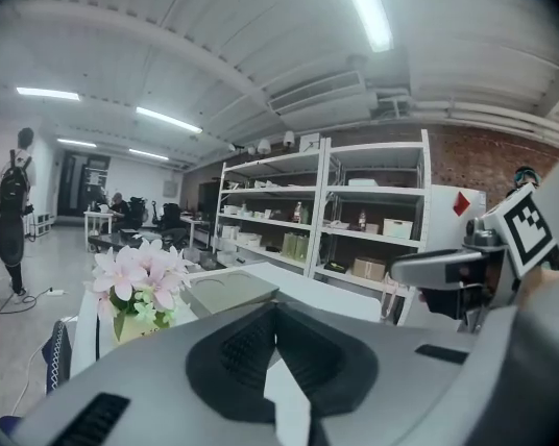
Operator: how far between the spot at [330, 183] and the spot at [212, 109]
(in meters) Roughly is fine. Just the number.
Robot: 2.46
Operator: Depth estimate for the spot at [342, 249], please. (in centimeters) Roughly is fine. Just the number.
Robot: 201
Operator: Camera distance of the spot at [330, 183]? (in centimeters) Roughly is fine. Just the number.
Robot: 213
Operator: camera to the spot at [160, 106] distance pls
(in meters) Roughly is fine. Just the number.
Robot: 2.08
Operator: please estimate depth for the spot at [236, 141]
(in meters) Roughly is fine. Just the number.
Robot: 3.67
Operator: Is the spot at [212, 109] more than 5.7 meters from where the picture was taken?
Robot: No.
